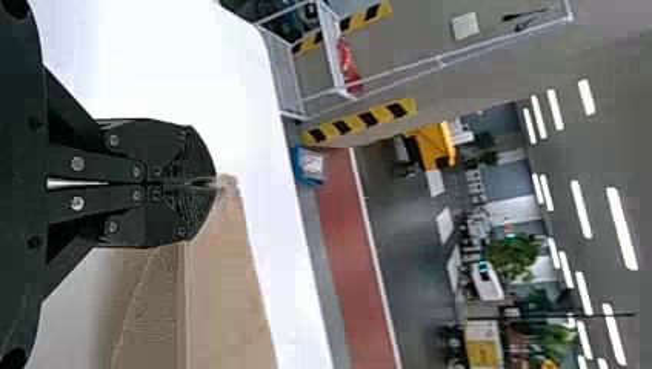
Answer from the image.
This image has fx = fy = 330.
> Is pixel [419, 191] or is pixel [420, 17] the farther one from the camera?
pixel [419, 191]
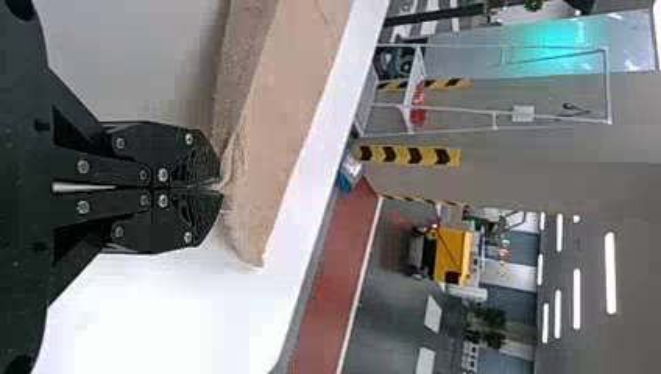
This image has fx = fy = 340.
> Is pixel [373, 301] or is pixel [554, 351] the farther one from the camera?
pixel [554, 351]
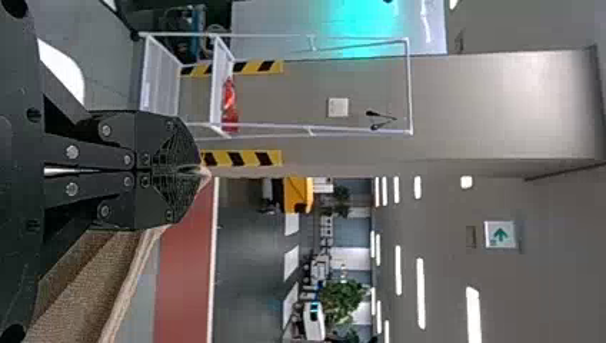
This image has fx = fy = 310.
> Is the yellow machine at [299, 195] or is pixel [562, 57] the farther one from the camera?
yellow machine at [299, 195]
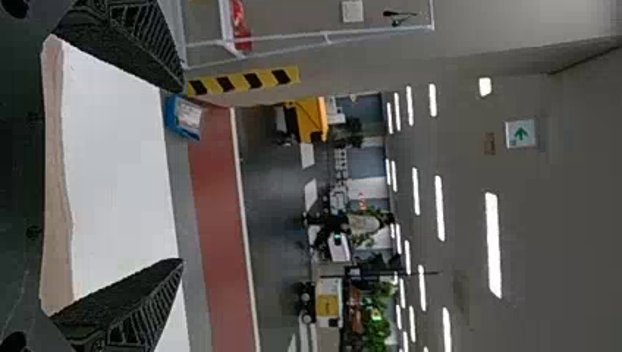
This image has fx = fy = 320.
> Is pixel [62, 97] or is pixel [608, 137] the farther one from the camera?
pixel [608, 137]
